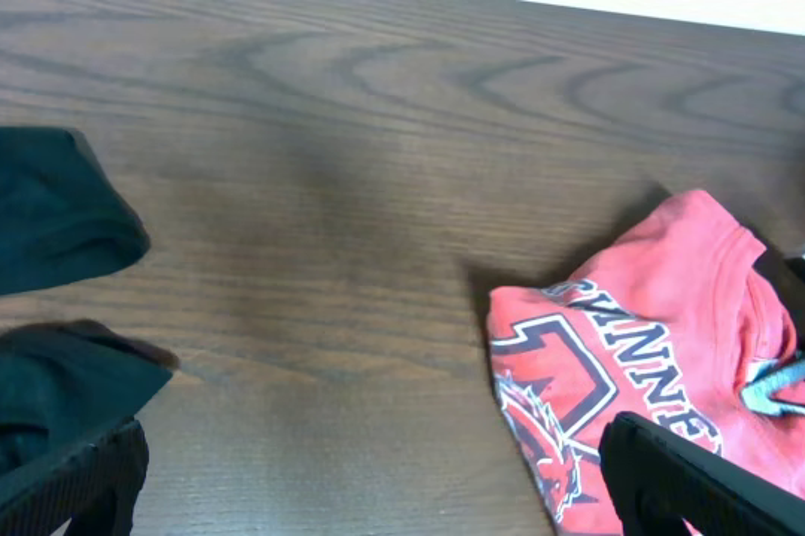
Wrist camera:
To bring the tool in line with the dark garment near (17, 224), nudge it left.
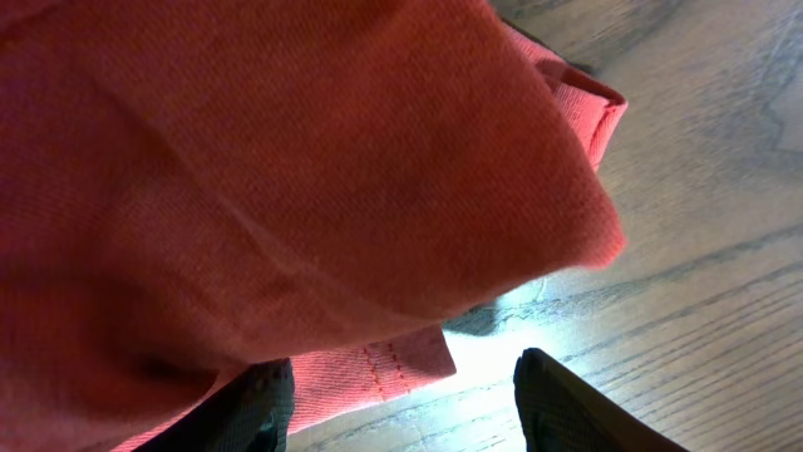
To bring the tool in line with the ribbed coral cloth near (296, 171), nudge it left.
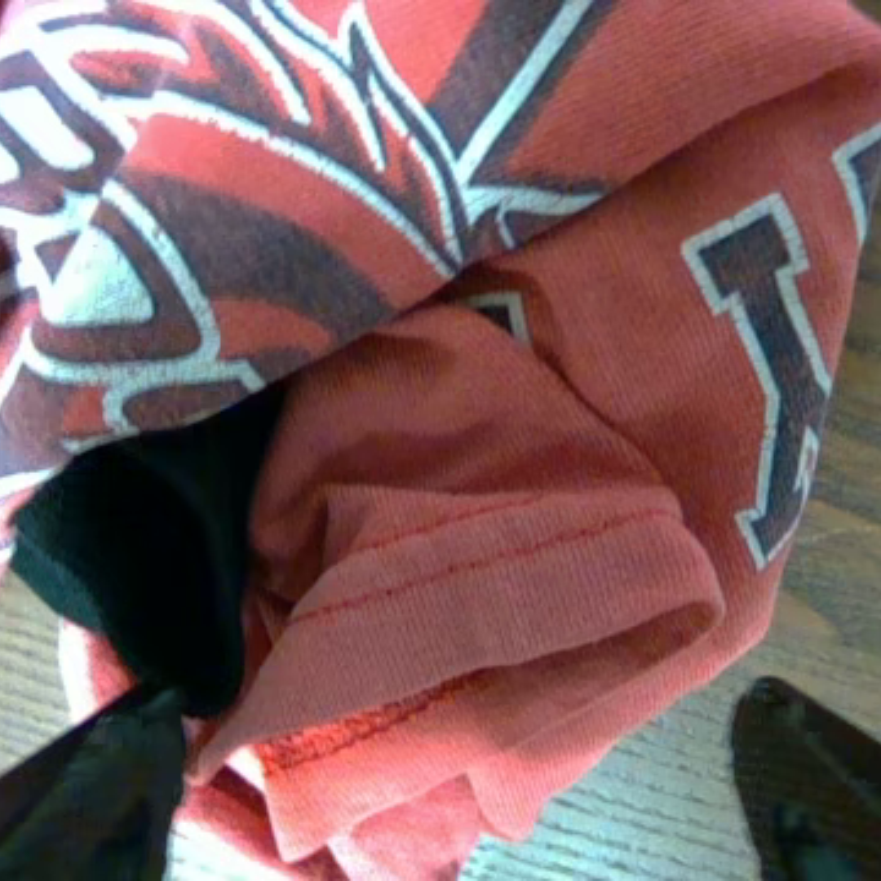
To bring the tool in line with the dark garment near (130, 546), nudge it left.
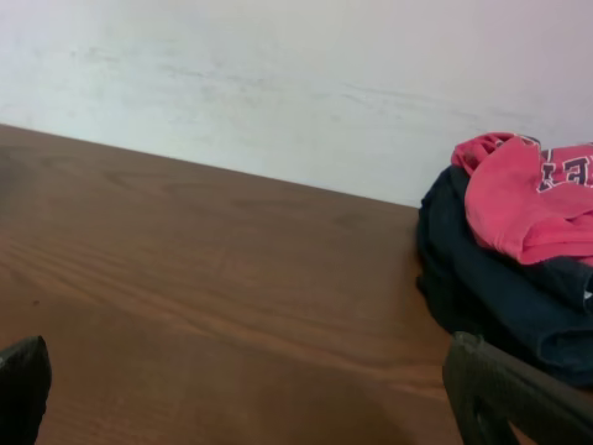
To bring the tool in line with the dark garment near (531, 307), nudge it right.
